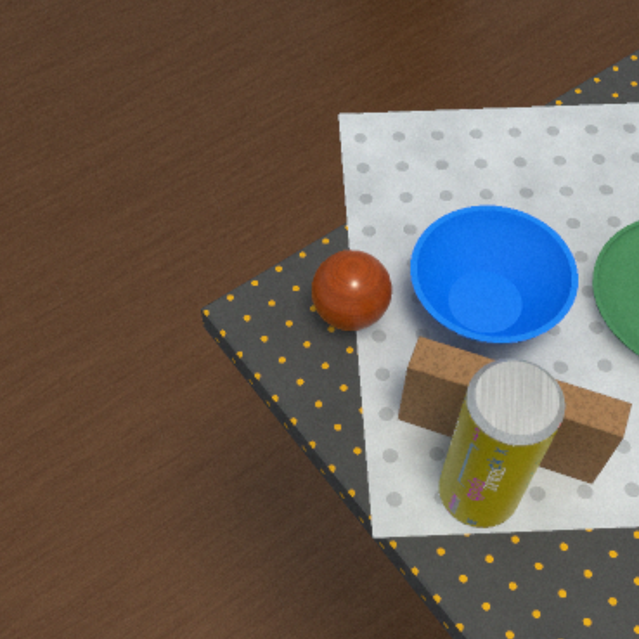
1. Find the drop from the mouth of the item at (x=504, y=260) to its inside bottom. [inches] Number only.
1.5
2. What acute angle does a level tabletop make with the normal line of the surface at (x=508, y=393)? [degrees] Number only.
90
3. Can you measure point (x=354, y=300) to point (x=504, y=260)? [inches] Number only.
5.1
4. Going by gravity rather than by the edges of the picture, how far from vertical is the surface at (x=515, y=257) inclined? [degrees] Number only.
38
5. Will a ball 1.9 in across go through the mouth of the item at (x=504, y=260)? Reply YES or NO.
YES
